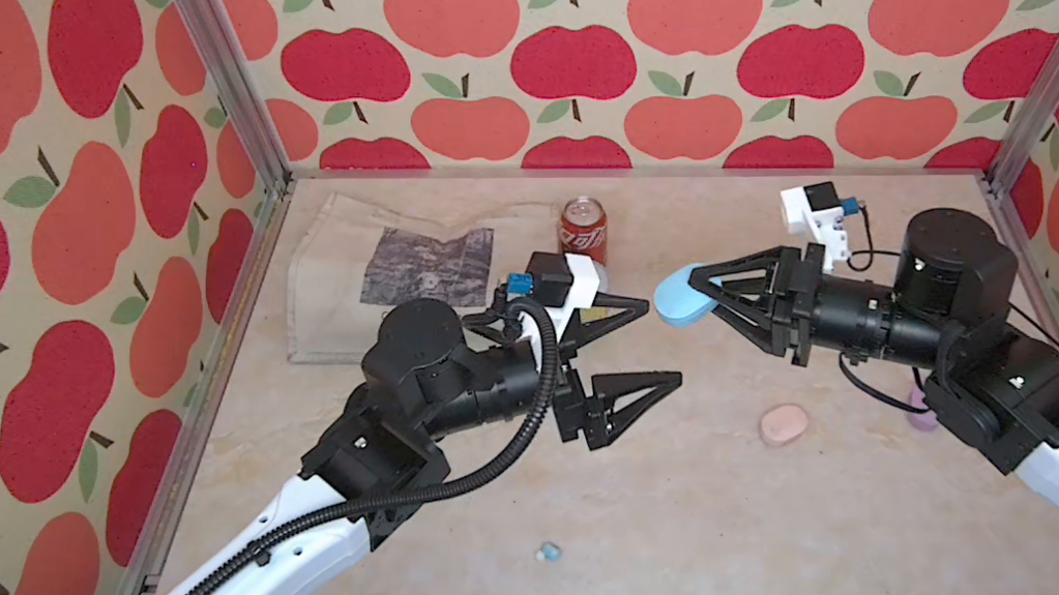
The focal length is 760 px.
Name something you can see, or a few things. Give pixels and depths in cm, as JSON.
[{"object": "pink earbud charging case", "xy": [780, 425], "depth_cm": 92.8}]
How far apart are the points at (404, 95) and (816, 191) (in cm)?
74.7
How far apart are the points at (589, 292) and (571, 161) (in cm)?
75.2
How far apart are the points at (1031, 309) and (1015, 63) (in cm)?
35.9
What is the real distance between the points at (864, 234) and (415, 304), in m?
0.36
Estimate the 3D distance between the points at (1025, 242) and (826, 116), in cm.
37.4
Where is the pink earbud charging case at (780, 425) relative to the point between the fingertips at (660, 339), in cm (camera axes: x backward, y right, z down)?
-30.3, 17.1, 14.3
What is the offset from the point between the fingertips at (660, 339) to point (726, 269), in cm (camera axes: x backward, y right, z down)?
0.9, 5.2, -5.8
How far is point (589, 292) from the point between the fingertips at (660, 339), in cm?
10.8
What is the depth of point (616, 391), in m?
0.56
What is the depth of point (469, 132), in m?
1.23
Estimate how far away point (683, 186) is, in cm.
122.3
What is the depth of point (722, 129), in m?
1.22
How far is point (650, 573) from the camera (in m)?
0.84
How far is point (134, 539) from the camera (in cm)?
91.2
